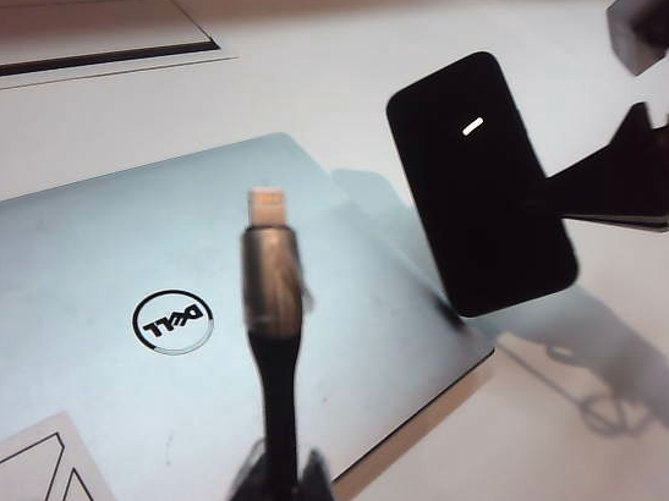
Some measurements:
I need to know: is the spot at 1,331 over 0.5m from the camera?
No.
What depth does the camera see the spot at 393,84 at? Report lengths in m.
0.575m.
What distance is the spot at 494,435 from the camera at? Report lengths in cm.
It's 32.6cm away.
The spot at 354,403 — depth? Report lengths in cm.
29.1cm, roughly.
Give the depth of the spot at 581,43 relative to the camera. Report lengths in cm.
Roughly 83.0cm from the viewpoint.
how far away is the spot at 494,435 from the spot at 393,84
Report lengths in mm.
approx 377mm
